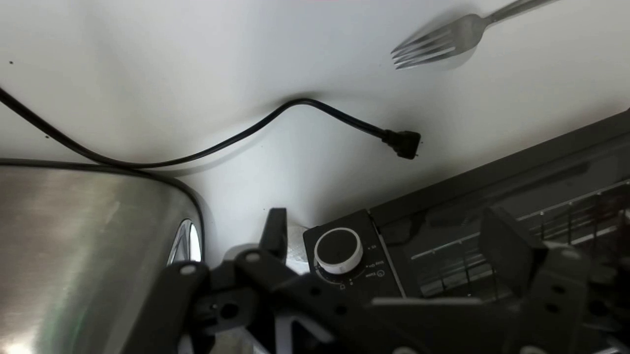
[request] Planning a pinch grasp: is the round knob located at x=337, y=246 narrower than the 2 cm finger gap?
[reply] nope
